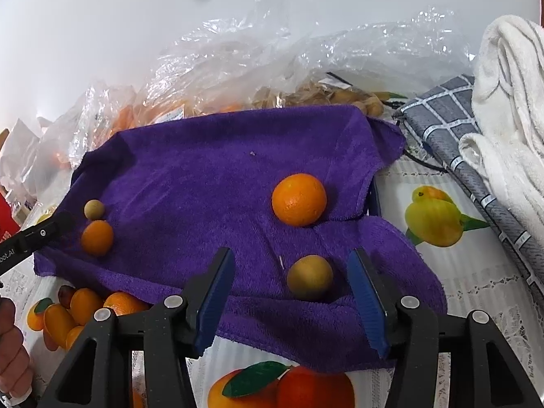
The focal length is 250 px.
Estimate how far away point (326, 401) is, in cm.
9.8
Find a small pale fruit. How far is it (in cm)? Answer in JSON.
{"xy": [310, 276], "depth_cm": 13.3}
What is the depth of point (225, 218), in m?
0.200
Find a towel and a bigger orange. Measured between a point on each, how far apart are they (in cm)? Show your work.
Towel: pixel (183, 189), depth ≈ 23.4 cm
Bigger orange: pixel (298, 199), depth ≈ 16.9 cm
Gap in the image plane ≈ 11.1 cm
Depth gap = 23.4 − 16.9 = 6.5 cm
Straight-line distance = √(gap in the image plane² + depth gap²) = √(11.1² + 6.5²) = 12.9 cm
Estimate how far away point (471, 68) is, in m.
0.225
